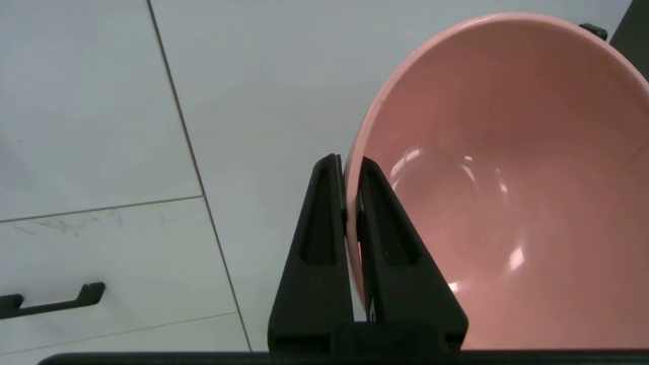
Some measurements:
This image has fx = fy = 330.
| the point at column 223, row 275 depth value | 378 millimeters. |
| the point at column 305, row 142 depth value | 290 millimeters. |
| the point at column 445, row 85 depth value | 136 millimeters. |
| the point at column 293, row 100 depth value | 263 millimeters. |
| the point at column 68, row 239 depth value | 308 millimeters. |
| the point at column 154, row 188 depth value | 288 millimeters. |
